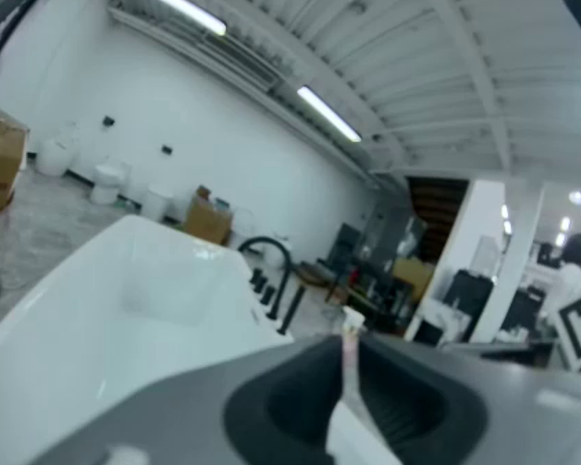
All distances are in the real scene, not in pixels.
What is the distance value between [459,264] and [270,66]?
3.982 metres

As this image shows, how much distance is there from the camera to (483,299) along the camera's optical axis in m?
1.714

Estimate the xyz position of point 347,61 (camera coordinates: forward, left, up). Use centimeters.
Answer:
(198.0, -55.7, 204.5)

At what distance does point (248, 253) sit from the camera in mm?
3782

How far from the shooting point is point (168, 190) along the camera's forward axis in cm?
318.2

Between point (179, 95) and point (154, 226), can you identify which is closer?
point (154, 226)

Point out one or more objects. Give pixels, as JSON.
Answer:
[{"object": "tub", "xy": [113, 308]}]

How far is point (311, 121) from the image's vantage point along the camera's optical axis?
12.790ft

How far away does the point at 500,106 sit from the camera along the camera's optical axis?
1182 mm

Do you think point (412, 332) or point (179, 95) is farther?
point (179, 95)

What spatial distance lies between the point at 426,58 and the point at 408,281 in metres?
2.689

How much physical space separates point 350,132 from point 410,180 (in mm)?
1623

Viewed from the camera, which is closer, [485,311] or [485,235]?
[485,311]

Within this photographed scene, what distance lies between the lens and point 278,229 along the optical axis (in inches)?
164.05

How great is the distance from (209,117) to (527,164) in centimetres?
471.9

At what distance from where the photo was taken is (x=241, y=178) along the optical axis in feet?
12.147

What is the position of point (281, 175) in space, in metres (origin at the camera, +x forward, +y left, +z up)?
(3.954, 0.192, 1.086)

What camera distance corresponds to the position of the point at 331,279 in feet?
12.681
